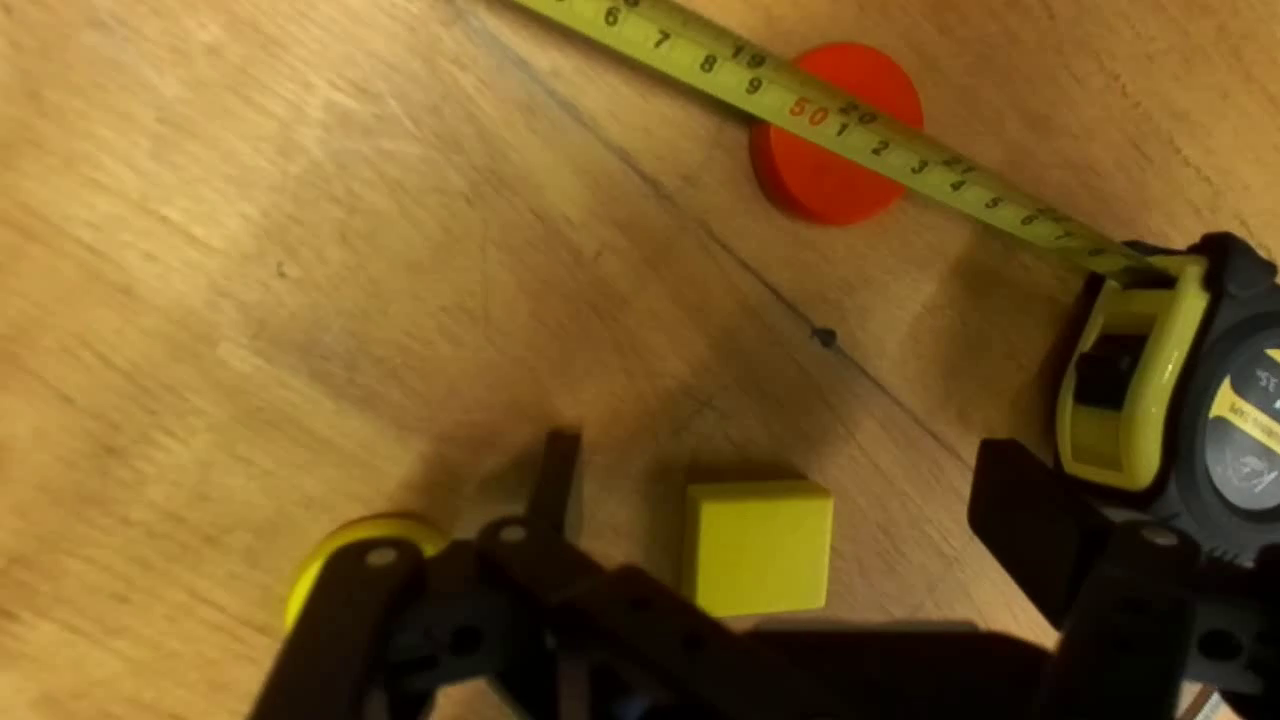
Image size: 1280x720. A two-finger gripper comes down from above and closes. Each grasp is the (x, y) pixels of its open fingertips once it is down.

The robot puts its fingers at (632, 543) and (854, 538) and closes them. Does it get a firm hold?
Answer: Yes

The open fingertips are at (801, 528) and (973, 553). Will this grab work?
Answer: No

